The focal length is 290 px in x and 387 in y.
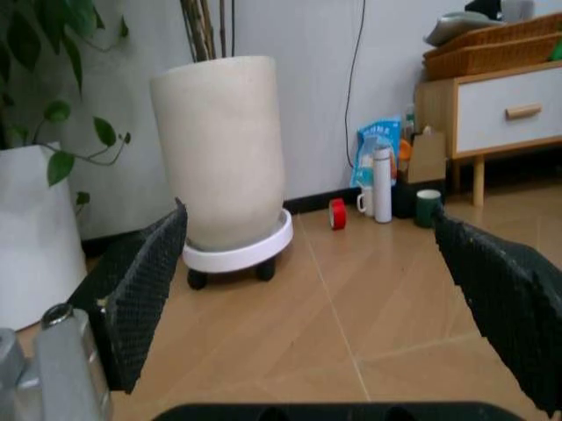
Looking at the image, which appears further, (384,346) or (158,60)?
(158,60)

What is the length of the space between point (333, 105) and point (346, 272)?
685mm

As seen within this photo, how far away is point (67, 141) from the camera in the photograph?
4.224 ft

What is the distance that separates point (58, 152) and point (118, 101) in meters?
0.514

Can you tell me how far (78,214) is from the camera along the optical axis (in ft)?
4.446

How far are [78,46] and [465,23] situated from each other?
1.604 m

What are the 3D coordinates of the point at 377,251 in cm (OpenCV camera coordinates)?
(33.7, 10.0, 97.7)

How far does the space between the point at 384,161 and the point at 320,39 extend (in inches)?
20.62

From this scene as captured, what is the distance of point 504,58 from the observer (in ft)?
3.477

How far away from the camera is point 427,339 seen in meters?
0.616

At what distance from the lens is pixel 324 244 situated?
108.2 centimetres

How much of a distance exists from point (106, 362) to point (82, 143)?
1.526m

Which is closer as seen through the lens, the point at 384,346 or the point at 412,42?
the point at 384,346

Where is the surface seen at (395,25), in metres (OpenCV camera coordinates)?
(0.533, -0.645, 1.289)

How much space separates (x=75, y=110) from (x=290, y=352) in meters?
1.282

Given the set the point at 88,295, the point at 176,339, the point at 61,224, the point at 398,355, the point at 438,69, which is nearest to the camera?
the point at 88,295

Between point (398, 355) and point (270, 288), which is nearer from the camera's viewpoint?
point (398, 355)

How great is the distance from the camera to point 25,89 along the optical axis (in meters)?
1.223

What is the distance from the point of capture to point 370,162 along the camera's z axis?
123.8 cm

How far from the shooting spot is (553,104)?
106.4 centimetres

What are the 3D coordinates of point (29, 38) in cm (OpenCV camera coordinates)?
(-94.3, -49.3, 104.7)

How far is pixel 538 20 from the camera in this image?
1028 mm

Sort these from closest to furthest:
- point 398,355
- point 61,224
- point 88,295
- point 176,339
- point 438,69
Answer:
1. point 88,295
2. point 398,355
3. point 176,339
4. point 61,224
5. point 438,69
